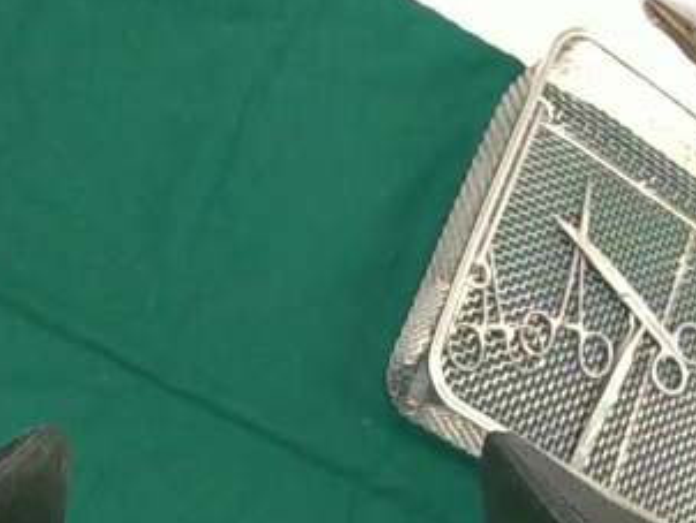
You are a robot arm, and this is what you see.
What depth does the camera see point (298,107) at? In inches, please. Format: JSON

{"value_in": 21.0}

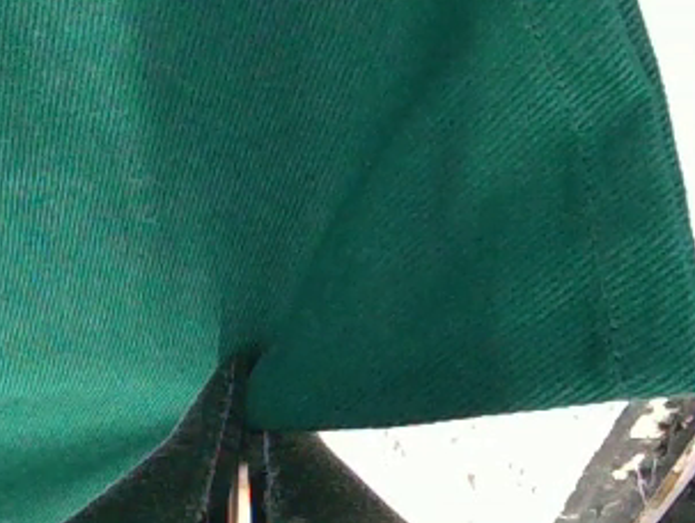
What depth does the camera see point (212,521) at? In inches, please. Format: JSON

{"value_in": 3.3}

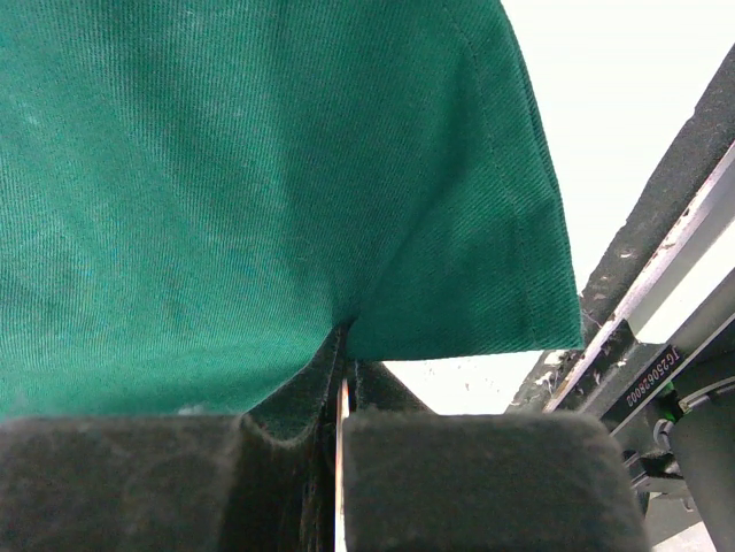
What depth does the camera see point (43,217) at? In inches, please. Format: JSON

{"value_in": 4.2}

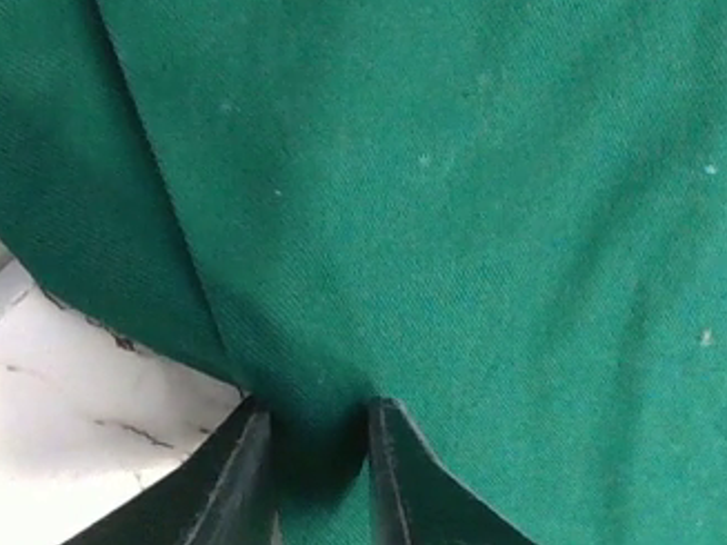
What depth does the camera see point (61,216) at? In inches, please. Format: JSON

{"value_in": 5.1}

